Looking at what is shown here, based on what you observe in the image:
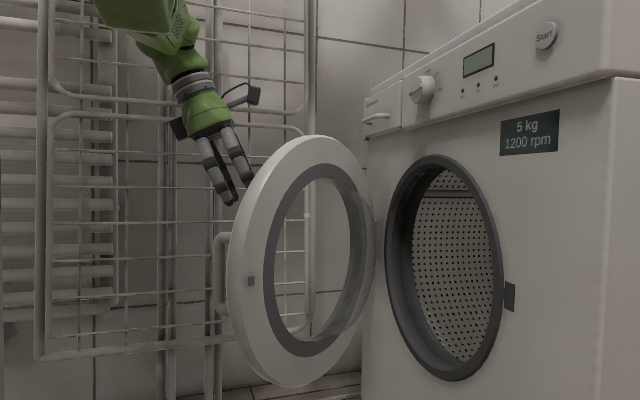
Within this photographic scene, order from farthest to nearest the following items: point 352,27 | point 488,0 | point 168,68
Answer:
1. point 488,0
2. point 352,27
3. point 168,68

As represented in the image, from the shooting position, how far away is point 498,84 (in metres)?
0.455

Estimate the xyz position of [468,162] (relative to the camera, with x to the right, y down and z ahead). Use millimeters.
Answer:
(203, -51, 530)

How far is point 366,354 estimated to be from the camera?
0.901 m

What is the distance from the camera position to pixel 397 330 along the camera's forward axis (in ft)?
2.432

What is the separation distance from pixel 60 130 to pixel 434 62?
687 millimetres

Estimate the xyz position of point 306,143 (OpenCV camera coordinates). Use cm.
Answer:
(-2.1, -8.6, 58.9)

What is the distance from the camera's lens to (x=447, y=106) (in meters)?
0.559

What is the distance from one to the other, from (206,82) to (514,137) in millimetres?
417

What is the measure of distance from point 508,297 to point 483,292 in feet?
1.492

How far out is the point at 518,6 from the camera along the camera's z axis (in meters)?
0.444

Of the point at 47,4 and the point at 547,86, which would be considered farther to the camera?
the point at 47,4

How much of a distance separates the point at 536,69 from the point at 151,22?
383 millimetres

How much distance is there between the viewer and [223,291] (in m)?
0.534

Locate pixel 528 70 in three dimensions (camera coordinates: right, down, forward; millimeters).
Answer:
(221, -137, 410)

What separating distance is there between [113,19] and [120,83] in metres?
0.554

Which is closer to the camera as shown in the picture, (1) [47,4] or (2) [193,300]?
(1) [47,4]

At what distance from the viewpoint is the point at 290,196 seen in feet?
1.836

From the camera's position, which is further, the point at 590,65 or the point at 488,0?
the point at 488,0

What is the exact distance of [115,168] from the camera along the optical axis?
0.786m

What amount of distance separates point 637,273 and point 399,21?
89.3 cm

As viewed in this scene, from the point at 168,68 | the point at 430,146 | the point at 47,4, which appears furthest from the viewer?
the point at 47,4

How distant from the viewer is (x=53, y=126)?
67.1 centimetres
